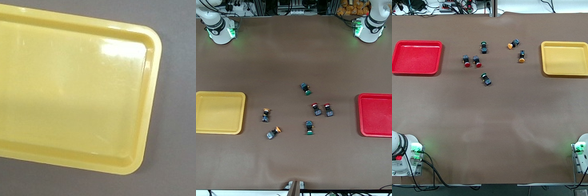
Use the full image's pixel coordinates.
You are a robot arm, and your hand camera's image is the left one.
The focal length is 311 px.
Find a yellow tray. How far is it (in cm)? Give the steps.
Pixel: (61, 88)
Edge pixels: (45, 163), (67, 14)
Apparent size = √((67 − 45)² + (163 − 14)²) = 151 px
Real size ≈ 26.4 cm
Depth = focal length × real size / apparent size = 311 × 26.4 / 151 = 54.4 cm
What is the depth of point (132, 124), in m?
0.574
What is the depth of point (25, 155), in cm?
56.5
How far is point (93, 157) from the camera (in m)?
0.582
